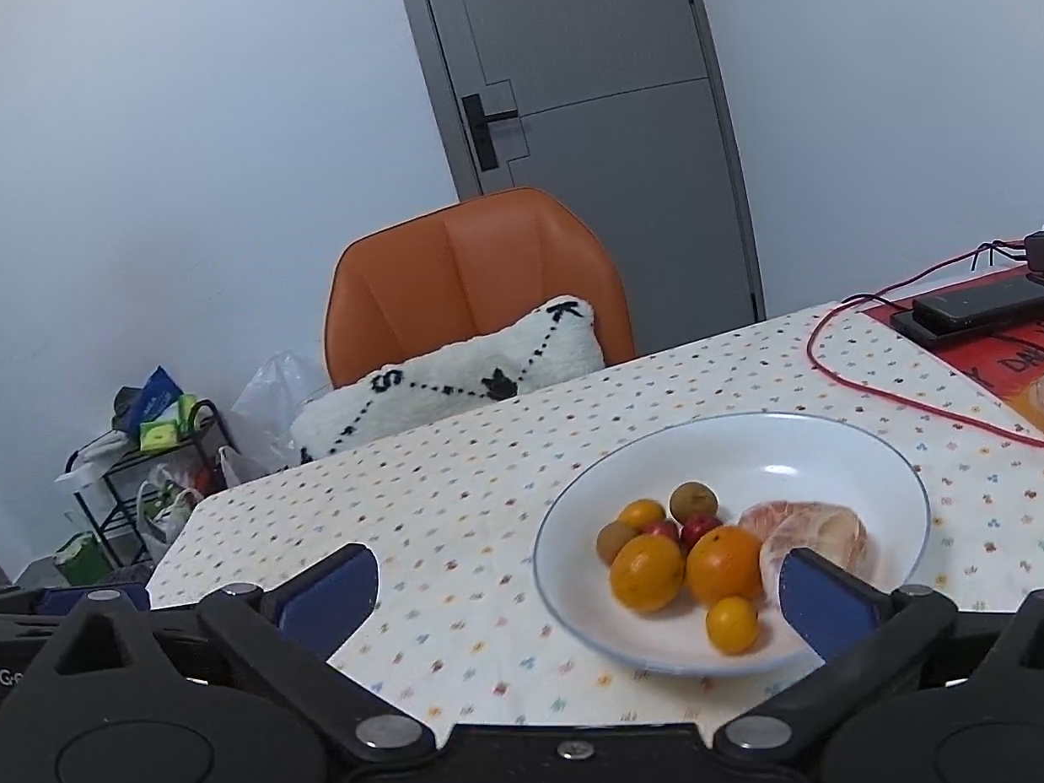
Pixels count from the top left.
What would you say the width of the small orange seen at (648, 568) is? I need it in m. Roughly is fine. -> 0.04 m
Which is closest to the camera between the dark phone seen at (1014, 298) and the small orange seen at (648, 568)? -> the small orange
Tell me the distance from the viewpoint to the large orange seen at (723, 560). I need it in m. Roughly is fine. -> 0.29 m
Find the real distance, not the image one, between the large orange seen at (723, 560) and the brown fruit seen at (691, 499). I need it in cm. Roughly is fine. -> 7 cm
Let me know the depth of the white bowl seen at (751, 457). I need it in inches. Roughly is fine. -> 15 in
